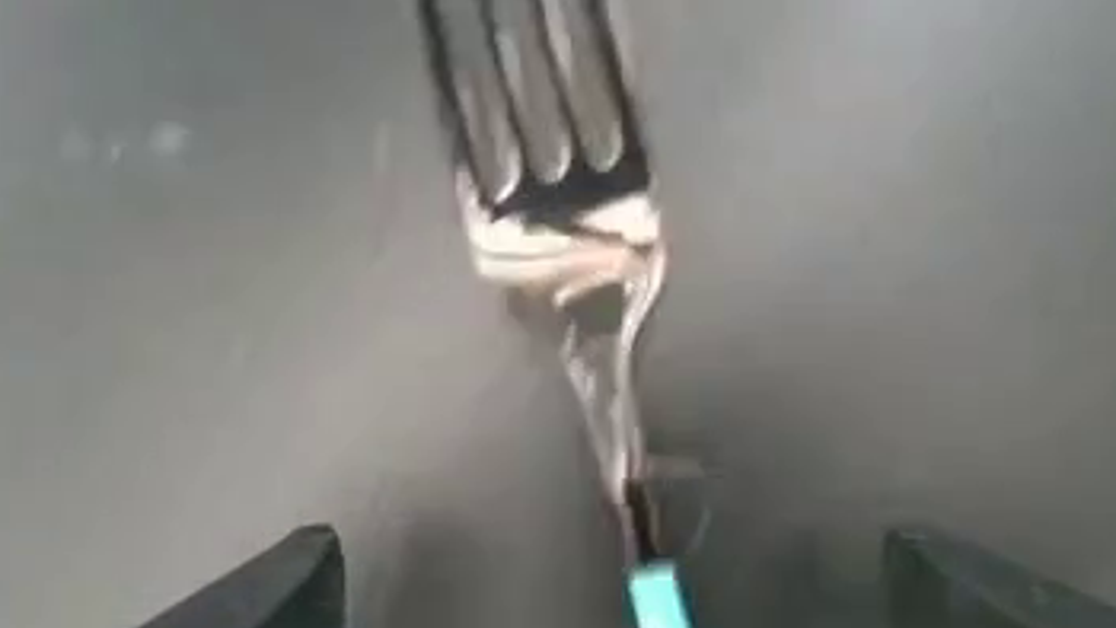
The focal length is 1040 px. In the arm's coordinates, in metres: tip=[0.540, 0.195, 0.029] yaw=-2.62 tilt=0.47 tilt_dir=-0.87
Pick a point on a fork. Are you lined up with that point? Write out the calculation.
Fork: at (597, 390)
Spot straight below the gripper: (623, 576)
Offset right in the picture ≈ -0.002 m
Offset up in the picture ≈ 0.020 m
Picture right, in the arm's axes = (cos(yaw), sin(yaw)) = (cos(-2.62), sin(-2.62)) = (-0.867, -0.498)
Picture up, in the arm's axes = (-sin(yaw), cos(yaw)) = (0.498, -0.867)
Move = offset right · picture right + offset up · picture up = -0.002 · (-0.867, -0.498) + 0.020 · (0.498, -0.867) = (0.012, -0.016) m
Goal = tip + move = (0.540, 0.195) + (0.012, -0.016) = (0.552, 0.179) m
Distance to move = √(0.012² + (-0.016)²) = 0.02000 m
Lined up (within 0.02 m)? 0.02000 ≥ 0.02, so no
